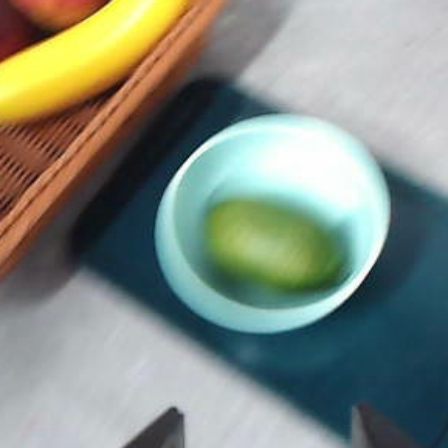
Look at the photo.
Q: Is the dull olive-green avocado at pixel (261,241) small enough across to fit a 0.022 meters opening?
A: no
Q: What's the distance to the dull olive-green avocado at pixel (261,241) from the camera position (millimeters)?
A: 370 millimeters
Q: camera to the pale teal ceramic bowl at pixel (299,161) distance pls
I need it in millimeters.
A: 405 millimeters
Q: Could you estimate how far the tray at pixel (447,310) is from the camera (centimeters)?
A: 39.9 centimeters
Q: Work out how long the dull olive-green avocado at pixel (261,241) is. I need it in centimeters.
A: 7.8 centimeters
